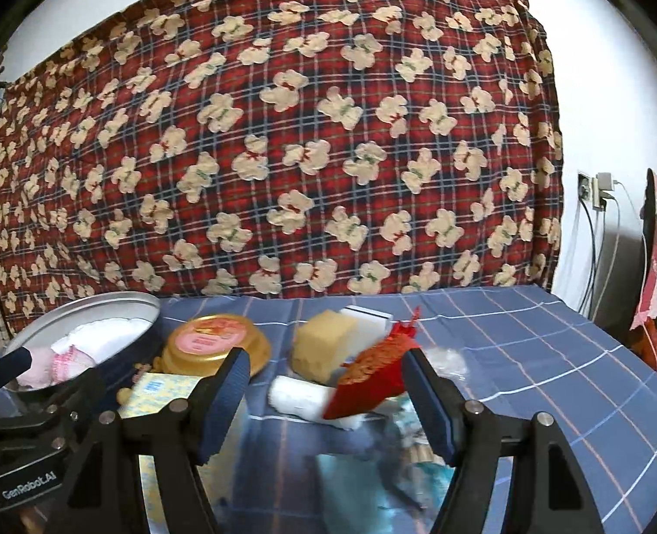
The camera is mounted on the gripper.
* **camera range to the spot at (226, 104) (cm):** 35.8
* **camera depth of the spot at (374, 196) (cm):** 44.8
* **depth reading for the spot at (345, 382) (cm):** 17.3
* **the spot at (183, 371) depth (cm):** 20.5
